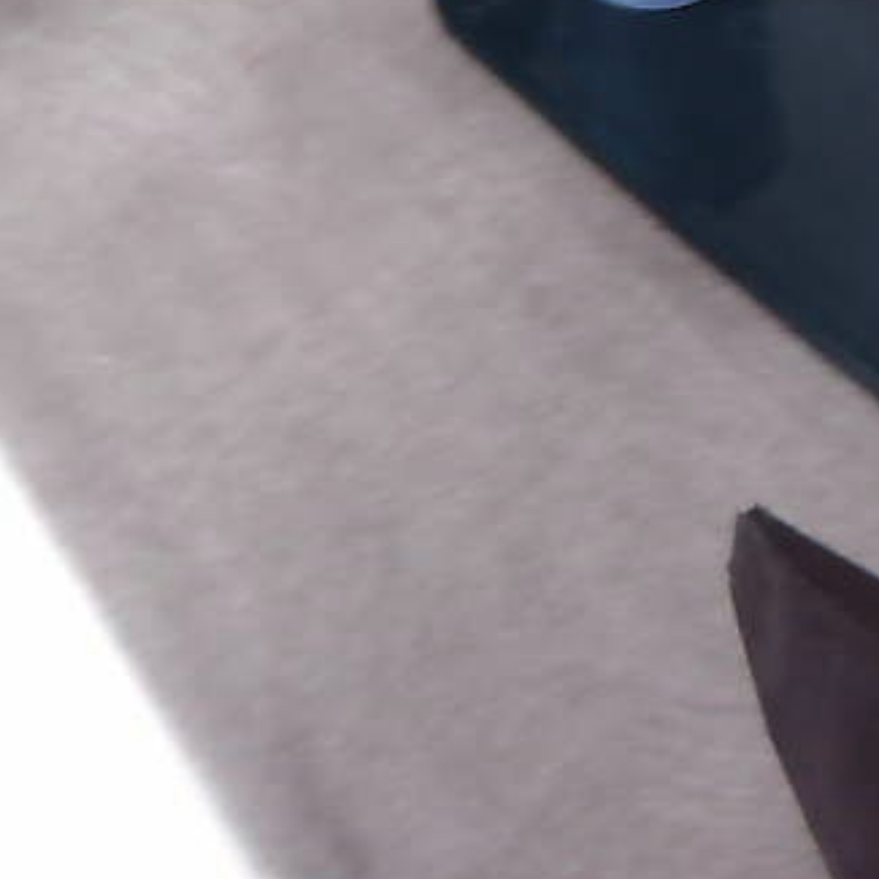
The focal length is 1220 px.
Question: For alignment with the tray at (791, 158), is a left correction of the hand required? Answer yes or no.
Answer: no

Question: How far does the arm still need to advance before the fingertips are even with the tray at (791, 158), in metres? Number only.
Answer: 0.232

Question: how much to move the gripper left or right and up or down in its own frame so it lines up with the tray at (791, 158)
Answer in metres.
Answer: right by 0.133 / down by 0.027

